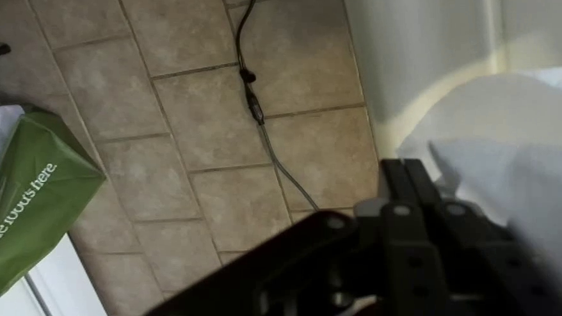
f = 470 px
**If I'm looking through this camera, how far away is the point at <537, 300> (m)? Use a full sentence.**
Seen from the camera, the point at <537, 300> lies at a depth of 0.08 m.

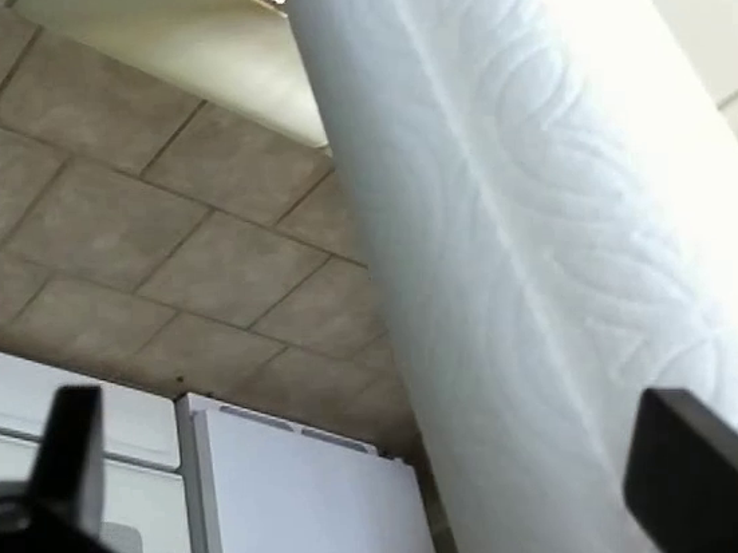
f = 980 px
**If I'm looking through this camera, how far away is the point at <276, 431> (m)? Use a full sentence.**
Seen from the camera, the point at <276, 431> lies at a depth of 2.49 m.

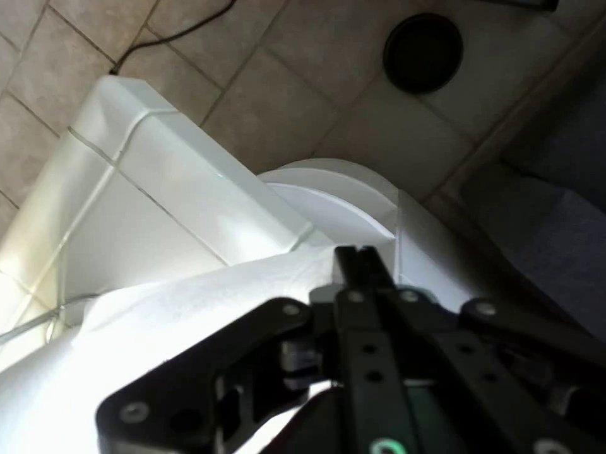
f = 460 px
**If I'm looking through this camera, how far away is the point at <336, 38> (m)? Use a full sentence.**
Seen from the camera, the point at <336, 38> lies at a depth of 1.20 m.

